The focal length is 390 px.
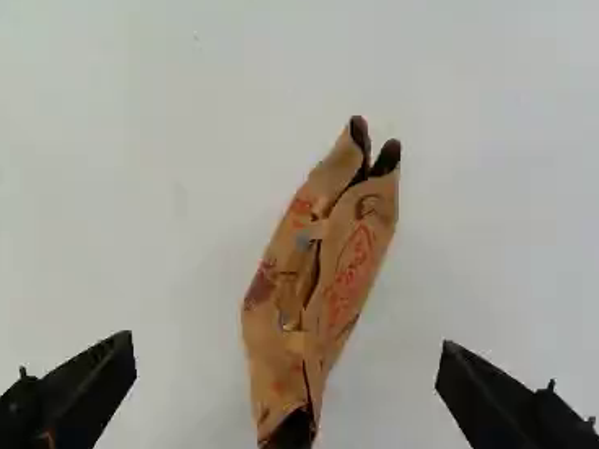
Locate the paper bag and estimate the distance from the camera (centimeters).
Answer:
[311, 277], 40.5 centimeters

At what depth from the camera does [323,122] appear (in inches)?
29.71

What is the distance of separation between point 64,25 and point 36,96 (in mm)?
144

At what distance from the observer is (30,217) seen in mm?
717

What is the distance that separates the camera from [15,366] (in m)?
0.688

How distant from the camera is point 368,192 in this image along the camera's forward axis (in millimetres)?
443

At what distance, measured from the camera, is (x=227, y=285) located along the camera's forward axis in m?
0.725

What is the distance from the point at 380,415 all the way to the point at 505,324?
0.294 metres

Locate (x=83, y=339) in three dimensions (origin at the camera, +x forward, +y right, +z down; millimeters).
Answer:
(704, -412, 218)

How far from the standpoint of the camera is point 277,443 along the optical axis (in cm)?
38.9

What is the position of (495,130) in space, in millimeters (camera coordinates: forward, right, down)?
(768, 369, -175)

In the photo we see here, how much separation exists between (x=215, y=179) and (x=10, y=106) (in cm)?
41.1

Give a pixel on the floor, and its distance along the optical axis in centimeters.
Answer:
(596, 212), 76.5 centimeters

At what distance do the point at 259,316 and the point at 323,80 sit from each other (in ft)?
1.501

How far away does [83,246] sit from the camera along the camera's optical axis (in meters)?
0.717

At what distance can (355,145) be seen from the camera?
0.409m
